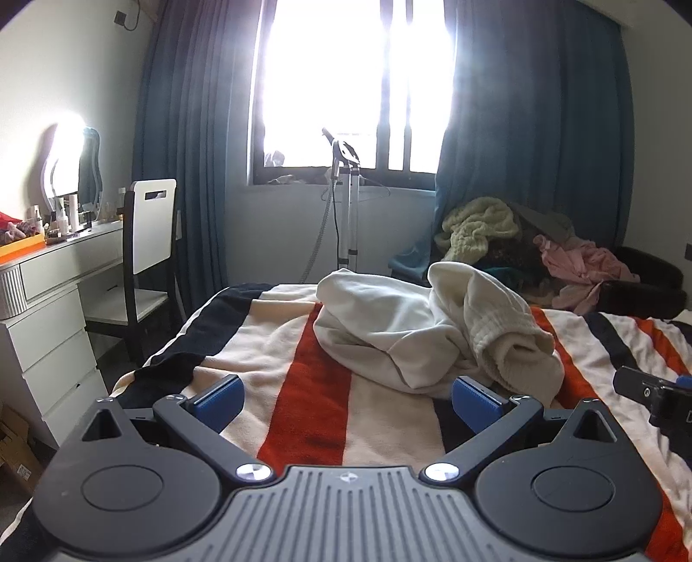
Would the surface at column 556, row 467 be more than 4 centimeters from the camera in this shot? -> Yes.
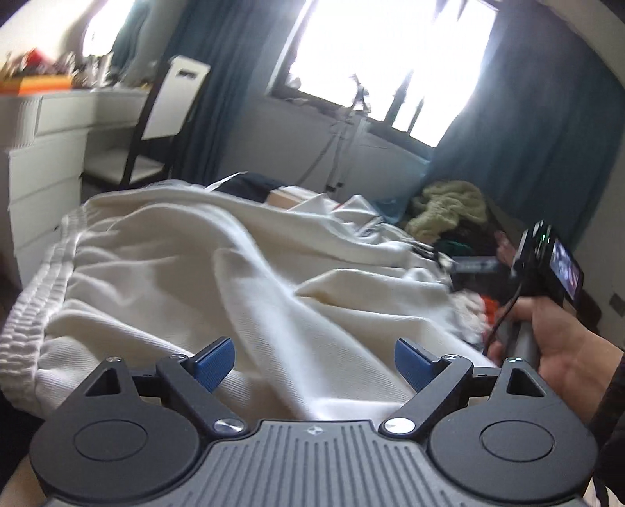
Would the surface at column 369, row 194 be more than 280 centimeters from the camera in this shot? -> No.
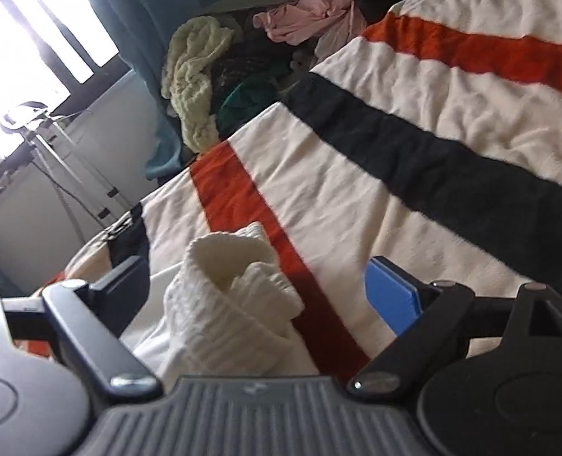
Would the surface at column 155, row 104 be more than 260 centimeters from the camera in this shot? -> No.
